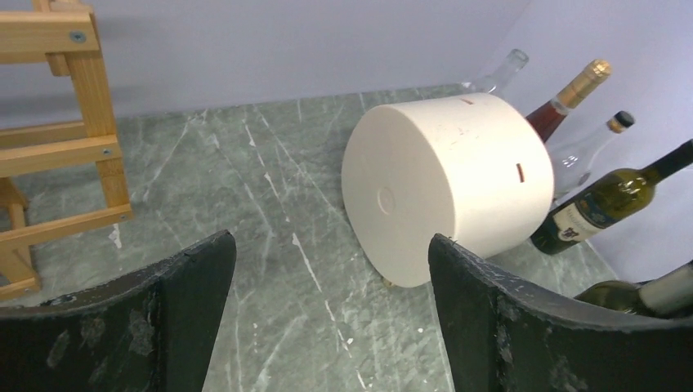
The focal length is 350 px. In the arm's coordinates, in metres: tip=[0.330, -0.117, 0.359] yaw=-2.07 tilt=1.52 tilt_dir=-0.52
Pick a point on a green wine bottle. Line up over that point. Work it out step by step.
Green wine bottle: at (660, 298)
Going straight down, the gripper lands at: (251, 377)
Gap right in the picture: about 0.378 m
Gap up in the picture: about 0.055 m
Picture right, in the arm's axes = (cos(yaw), sin(yaw)) = (cos(-2.07), sin(-2.07)) = (-0.479, -0.878)
Picture up, in the arm's axes = (-sin(yaw), cos(yaw)) = (0.878, -0.479)
Move = gap right * picture right + gap up * picture up = 0.378 * (-0.479, -0.878) + 0.055 * (0.878, -0.479) = (-0.133, -0.358) m
New position = tip + move = (0.330, -0.117) + (-0.133, -0.358) = (0.197, -0.475) m
Distance to move = sqrt((-0.133)^2 + (-0.358)^2) = 0.382 m
Lined up before the move (within 0.02 m)? 0.382 >= 0.02, so no
